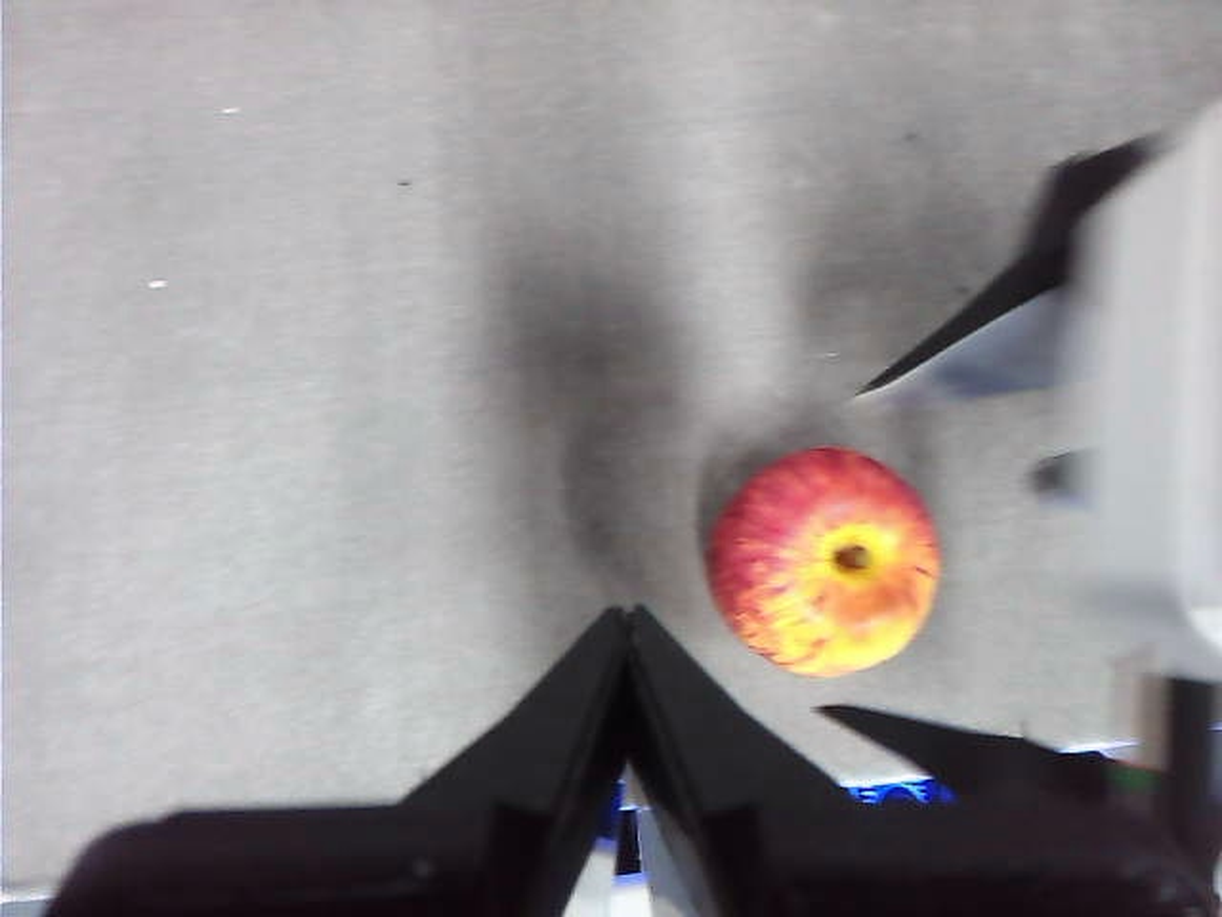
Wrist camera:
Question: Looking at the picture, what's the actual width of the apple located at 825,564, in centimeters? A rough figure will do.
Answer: The breadth of the apple located at 825,564 is about 8 centimeters.

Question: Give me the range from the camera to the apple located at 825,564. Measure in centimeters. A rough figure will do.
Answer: From the lens, the apple located at 825,564 is about 29 centimeters away.

